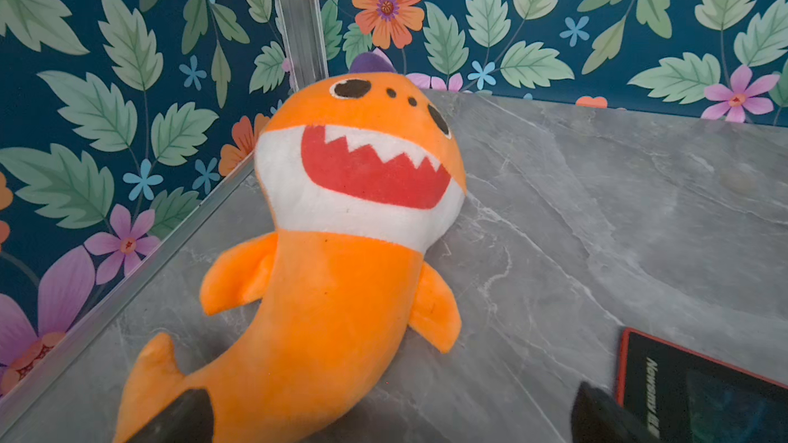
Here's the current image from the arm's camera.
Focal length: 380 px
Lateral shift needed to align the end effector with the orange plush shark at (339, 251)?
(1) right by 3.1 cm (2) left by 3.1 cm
2

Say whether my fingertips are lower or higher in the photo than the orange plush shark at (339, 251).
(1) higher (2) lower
2

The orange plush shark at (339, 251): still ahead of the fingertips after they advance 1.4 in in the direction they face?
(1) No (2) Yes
2

